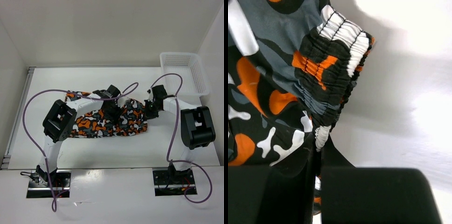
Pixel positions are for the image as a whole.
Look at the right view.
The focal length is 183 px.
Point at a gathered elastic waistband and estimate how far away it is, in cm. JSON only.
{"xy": [337, 42], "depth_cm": 9.9}
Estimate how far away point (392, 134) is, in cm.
14.1
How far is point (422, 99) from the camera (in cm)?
12.0
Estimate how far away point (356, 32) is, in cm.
9.7
